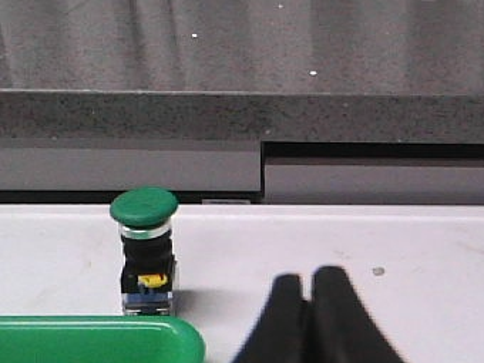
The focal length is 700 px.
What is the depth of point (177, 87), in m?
0.533
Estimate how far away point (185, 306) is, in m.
0.442
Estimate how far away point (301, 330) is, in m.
0.091
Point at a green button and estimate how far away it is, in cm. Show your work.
Position in the image: (141, 208)
Endpoints: (110, 212), (176, 203)
Apparent span = √((176 − 110)² + (212 − 203)²) = 67 px
Actual span ≈ 3.7 cm
Depth = focal length × actual span ÷ apparent span = 700 × 3.7 ÷ 67 = 38.7 cm
